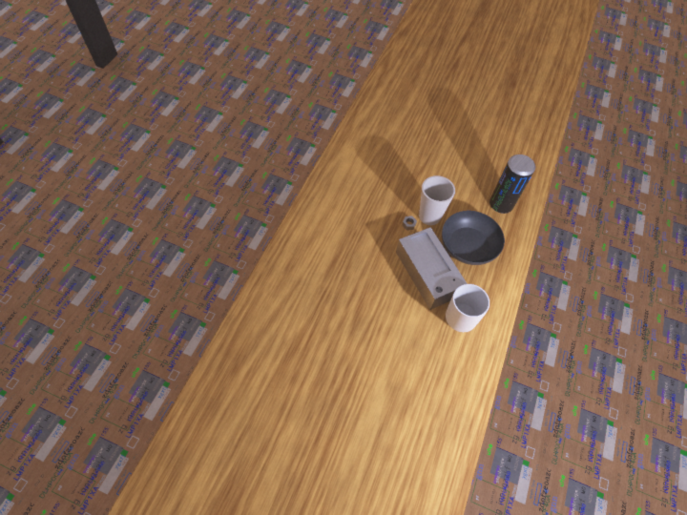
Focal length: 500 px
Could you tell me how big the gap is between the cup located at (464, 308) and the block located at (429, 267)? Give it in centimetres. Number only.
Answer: 0.6
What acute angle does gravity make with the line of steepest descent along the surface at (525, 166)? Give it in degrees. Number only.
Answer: 90
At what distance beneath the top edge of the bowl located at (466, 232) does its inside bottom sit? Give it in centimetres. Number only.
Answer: 3.1
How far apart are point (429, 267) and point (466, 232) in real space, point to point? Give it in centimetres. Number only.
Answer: 14.7
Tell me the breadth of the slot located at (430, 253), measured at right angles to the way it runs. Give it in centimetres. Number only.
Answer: 3.5
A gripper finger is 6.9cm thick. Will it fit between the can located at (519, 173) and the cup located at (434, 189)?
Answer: Yes
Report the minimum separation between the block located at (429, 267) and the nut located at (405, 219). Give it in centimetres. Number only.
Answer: 3.3
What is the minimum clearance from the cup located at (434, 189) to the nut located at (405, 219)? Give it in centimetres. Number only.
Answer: 1.4
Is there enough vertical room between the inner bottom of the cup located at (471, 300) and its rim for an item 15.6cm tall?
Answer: No
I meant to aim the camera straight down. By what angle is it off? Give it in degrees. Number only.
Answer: 30
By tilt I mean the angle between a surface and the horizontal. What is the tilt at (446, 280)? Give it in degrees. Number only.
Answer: 0
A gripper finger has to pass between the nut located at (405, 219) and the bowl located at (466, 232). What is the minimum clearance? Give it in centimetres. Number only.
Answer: 5.6
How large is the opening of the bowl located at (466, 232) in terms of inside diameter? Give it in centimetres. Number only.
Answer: 12.2
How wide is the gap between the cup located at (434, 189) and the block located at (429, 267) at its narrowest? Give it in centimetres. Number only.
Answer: 3.4
